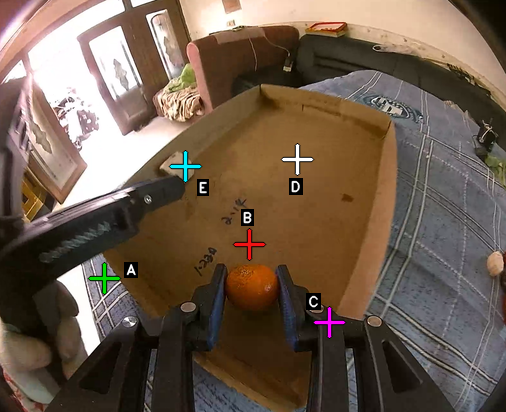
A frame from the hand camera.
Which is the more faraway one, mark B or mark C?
Mark B

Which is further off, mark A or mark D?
Mark D

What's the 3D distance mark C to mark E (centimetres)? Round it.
17 centimeters

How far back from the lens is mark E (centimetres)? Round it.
18 centimeters

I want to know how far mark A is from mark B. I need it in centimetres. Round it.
14 centimeters

